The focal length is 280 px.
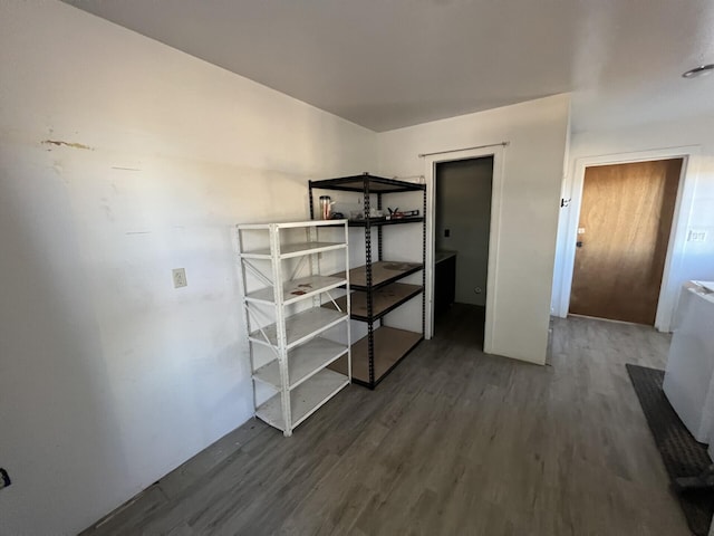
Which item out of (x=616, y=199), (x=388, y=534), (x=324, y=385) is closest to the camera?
(x=388, y=534)

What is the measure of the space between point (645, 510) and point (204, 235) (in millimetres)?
2665

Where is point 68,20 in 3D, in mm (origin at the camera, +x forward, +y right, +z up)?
(1187, -1201, 1029)

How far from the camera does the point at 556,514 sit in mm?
1352

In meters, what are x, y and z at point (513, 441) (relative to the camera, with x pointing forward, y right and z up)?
(1.80, 0.99, -1.09)

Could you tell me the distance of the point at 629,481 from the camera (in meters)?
1.50

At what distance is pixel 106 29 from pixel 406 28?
4.51 feet

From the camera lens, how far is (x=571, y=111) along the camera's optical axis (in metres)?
2.56

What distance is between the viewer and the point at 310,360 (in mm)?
2230

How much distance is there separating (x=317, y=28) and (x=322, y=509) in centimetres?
235

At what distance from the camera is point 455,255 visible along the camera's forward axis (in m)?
4.42

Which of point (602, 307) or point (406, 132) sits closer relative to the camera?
point (406, 132)

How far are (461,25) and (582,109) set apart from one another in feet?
6.57

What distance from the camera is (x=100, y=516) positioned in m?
1.40

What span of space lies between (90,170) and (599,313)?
5.20m

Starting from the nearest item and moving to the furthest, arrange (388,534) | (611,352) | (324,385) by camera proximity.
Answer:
(388,534)
(324,385)
(611,352)

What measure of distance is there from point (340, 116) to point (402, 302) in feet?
6.03

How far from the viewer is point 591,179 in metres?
3.61

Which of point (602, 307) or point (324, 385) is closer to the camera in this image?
point (324, 385)

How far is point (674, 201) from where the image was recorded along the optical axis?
3.18 meters

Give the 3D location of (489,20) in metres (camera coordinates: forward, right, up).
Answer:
(1.33, 0.62, 1.15)

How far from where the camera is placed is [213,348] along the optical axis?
179 cm

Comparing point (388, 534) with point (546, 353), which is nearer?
point (388, 534)
